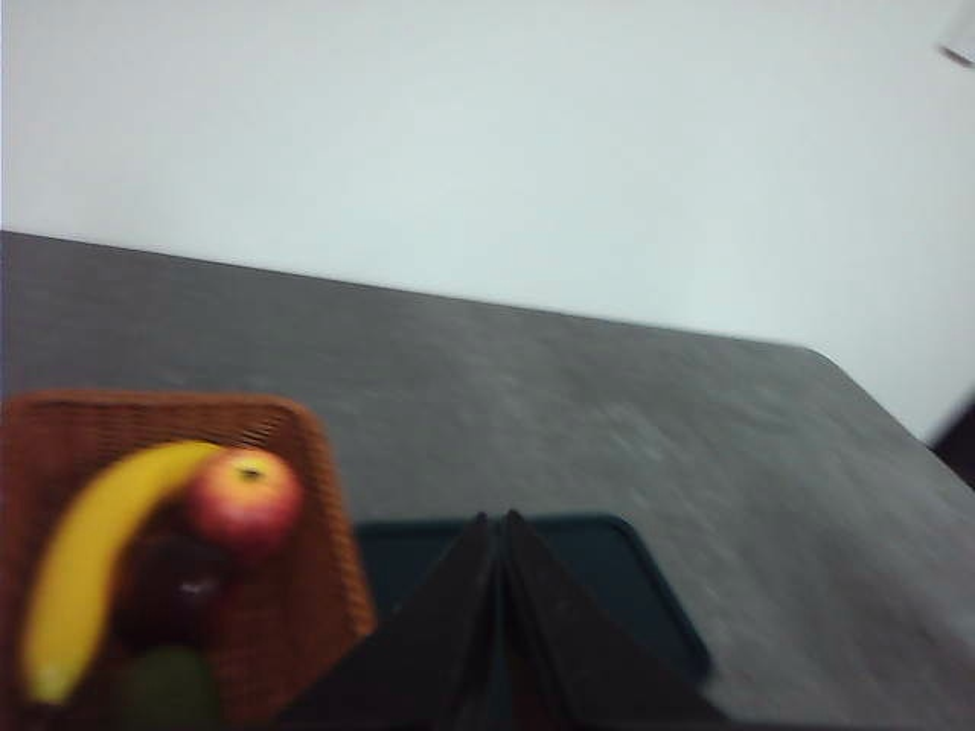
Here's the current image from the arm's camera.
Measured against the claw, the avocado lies left.
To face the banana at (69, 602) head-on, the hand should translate 21.8cm left and 16.4cm down.
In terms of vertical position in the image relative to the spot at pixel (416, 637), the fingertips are further up.
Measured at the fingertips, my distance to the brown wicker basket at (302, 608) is 34.0cm.
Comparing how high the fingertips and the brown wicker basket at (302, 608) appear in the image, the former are higher.
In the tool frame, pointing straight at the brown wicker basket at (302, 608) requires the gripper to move down.
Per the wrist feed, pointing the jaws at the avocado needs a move down.
